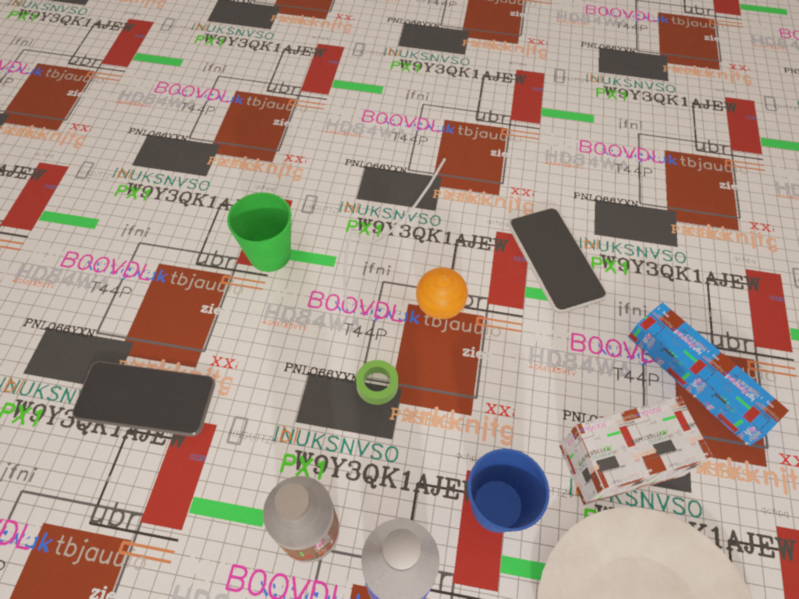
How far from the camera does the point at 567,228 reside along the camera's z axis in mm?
875

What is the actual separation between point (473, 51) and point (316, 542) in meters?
0.836

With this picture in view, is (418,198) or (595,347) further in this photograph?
(418,198)

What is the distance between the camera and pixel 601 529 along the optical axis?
66.7 centimetres

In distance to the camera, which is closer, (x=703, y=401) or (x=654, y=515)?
(x=654, y=515)

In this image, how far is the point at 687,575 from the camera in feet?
2.145

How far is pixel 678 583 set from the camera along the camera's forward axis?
25.66 inches

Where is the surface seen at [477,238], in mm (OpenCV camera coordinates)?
(108, -85, 875)

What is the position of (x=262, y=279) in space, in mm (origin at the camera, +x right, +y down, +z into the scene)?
(-182, -26, 836)

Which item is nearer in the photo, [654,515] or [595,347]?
[654,515]

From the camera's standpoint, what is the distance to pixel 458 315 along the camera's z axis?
2.666 ft

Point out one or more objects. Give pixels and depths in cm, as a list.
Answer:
- phone (144, 398): 74.0 cm

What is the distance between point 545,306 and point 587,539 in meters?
0.291

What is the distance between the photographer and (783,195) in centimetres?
92.2

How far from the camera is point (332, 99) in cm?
100.9

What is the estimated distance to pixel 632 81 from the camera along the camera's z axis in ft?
3.414

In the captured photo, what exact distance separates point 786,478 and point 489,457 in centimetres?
35.4

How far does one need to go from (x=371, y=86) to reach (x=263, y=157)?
224 mm
